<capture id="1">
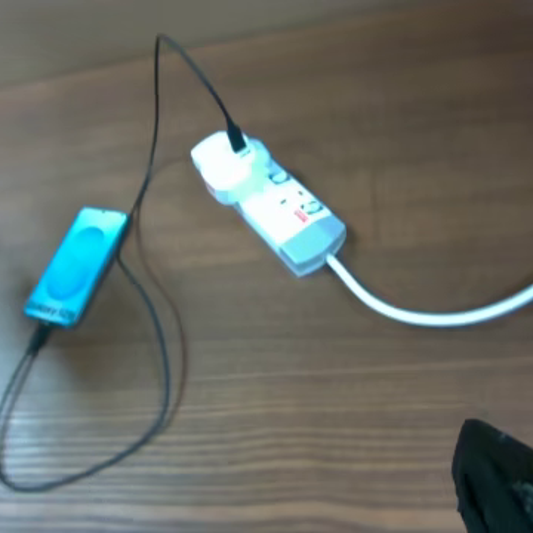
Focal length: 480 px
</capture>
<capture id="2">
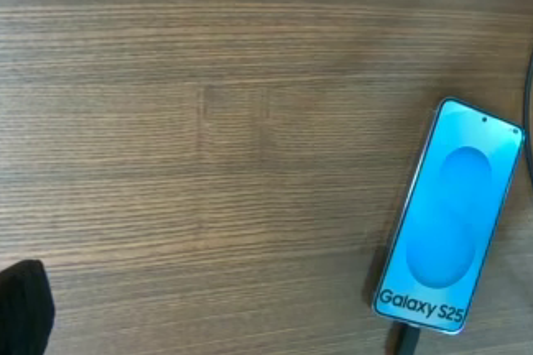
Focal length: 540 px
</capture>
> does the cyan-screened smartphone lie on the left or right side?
right
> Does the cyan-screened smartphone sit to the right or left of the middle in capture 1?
left
